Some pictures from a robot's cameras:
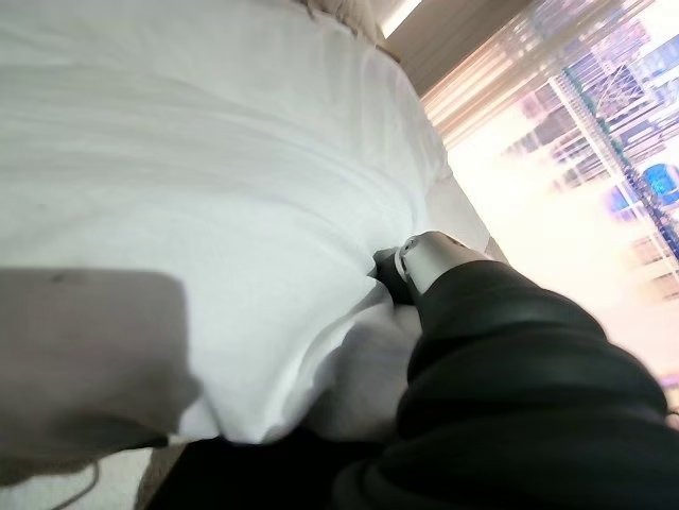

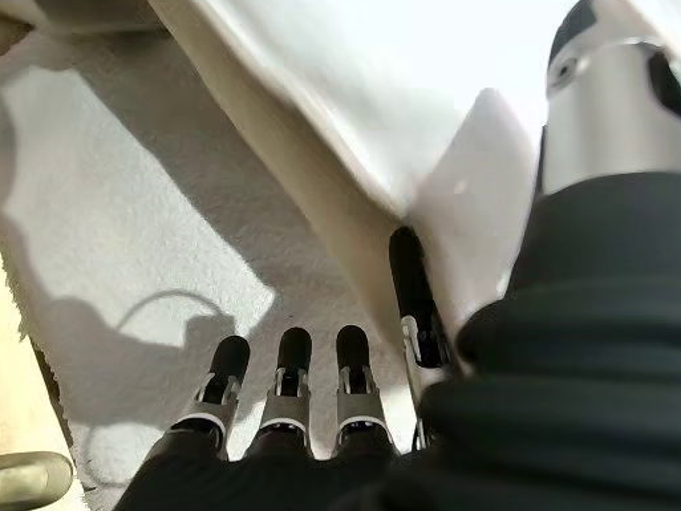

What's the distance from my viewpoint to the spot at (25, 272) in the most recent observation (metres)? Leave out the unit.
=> 0.37
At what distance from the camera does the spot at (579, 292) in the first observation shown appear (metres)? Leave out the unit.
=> 2.86
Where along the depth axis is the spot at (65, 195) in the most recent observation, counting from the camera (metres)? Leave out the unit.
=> 0.37
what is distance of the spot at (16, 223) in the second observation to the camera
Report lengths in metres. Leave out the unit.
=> 0.37
